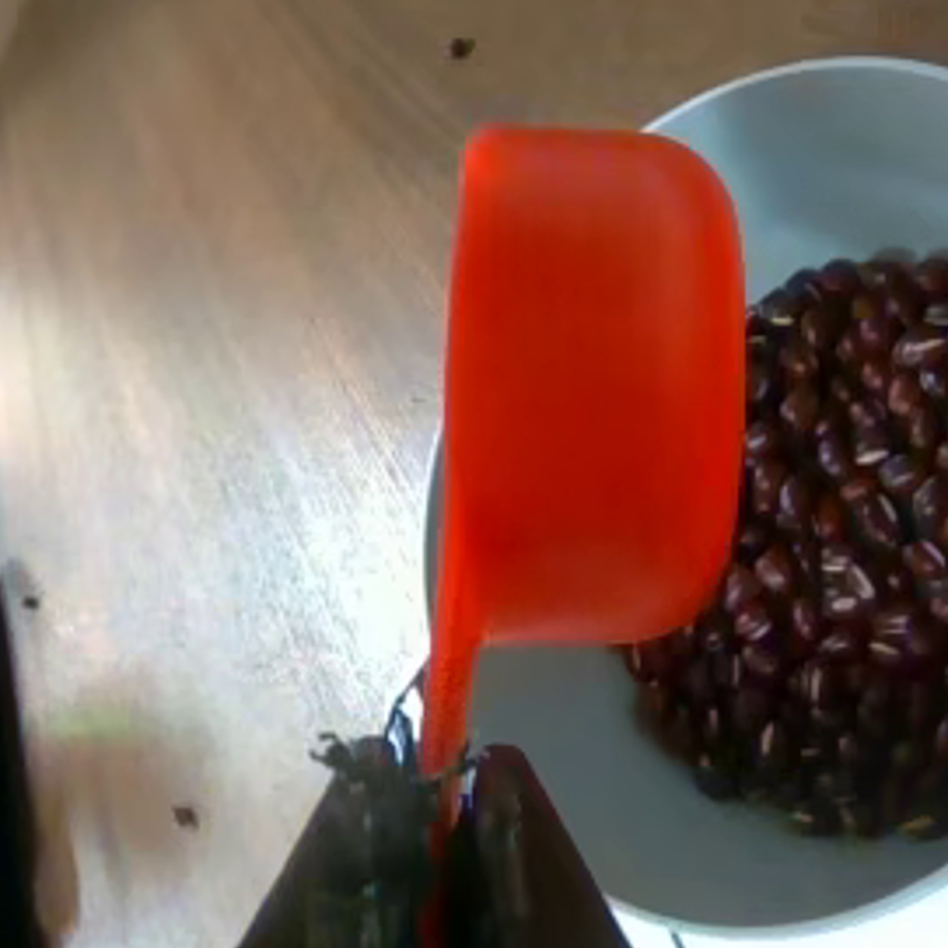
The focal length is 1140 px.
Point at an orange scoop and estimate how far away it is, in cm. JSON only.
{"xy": [592, 393], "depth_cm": 10.0}
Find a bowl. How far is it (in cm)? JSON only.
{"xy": [872, 155], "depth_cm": 17.1}
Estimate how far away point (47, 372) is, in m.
0.602
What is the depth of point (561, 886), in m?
0.068
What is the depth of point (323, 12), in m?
0.482
